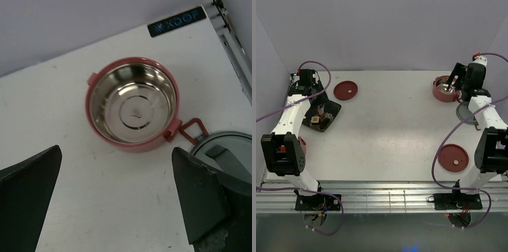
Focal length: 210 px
* **the point at 147,26 depth (from camera):** 415 millimeters.
* **the grey lid at 242,163 depth (from camera):** 304 millimeters.
* **the lunch box tier at 133,110 depth (from camera):** 366 millimeters.
